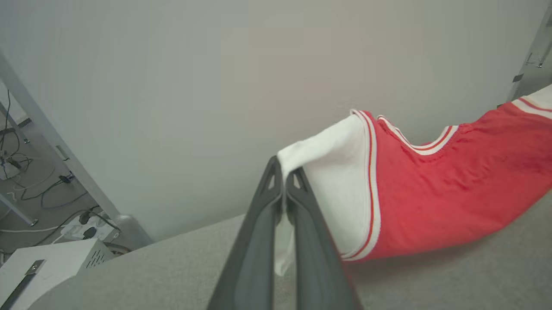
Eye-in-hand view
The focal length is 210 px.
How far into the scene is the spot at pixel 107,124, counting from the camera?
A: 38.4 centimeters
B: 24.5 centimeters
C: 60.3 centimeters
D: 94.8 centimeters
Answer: A: 38.4 centimeters
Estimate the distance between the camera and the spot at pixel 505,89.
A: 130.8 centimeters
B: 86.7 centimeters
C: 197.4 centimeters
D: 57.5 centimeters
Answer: D: 57.5 centimeters
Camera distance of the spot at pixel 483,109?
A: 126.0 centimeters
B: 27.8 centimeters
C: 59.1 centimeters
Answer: C: 59.1 centimeters
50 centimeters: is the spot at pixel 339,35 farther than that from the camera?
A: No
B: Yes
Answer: A: No
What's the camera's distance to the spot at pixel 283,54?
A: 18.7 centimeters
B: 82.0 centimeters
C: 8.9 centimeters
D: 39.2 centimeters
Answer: D: 39.2 centimeters
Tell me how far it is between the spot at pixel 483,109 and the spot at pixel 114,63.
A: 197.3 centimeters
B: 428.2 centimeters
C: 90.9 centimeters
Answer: C: 90.9 centimeters
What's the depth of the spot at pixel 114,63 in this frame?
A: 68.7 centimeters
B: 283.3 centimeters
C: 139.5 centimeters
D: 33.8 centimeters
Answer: D: 33.8 centimeters
